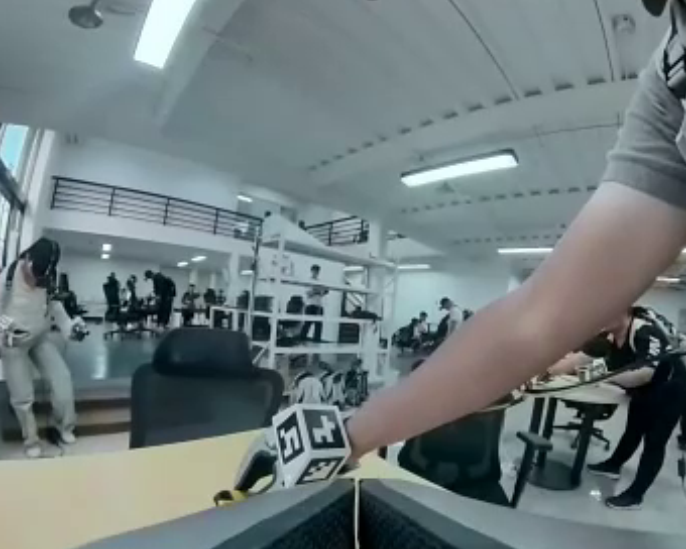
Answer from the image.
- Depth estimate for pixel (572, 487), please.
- About 1.51m
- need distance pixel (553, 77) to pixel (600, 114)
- About 0.46m
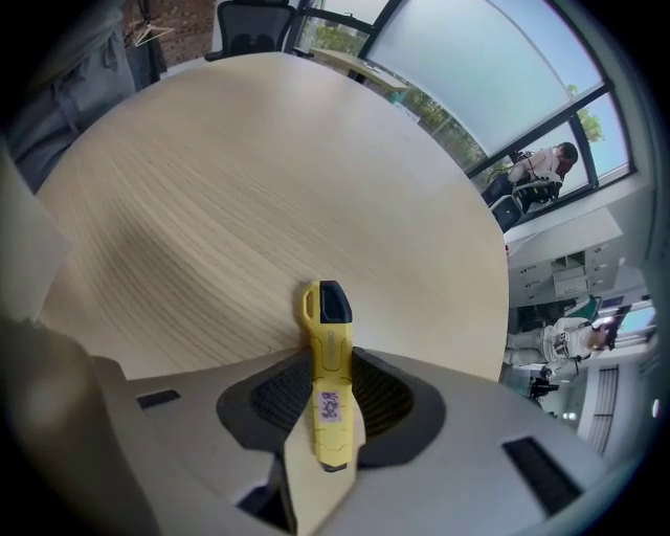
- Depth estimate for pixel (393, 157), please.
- About 0.24m
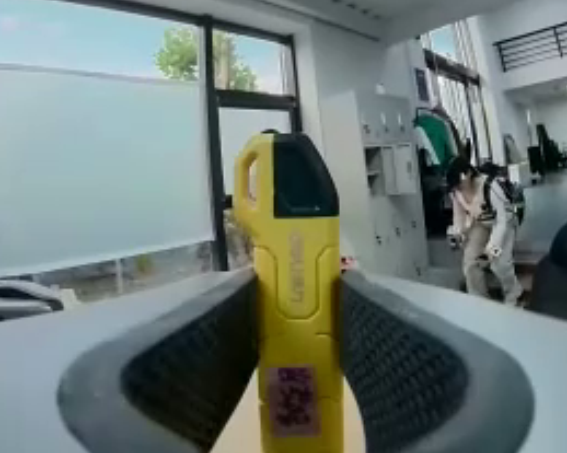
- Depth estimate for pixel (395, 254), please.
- About 2.90m
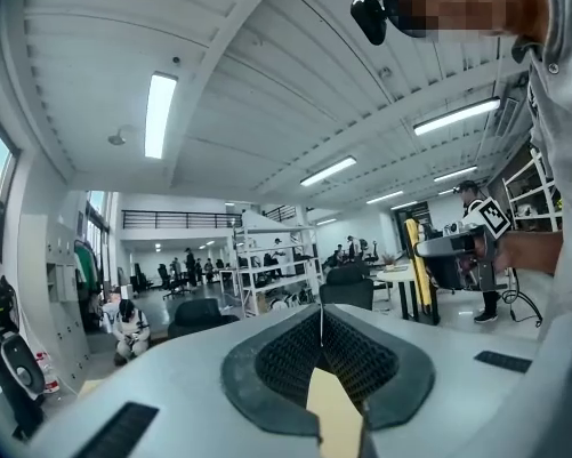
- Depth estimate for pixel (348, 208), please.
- About 4.72m
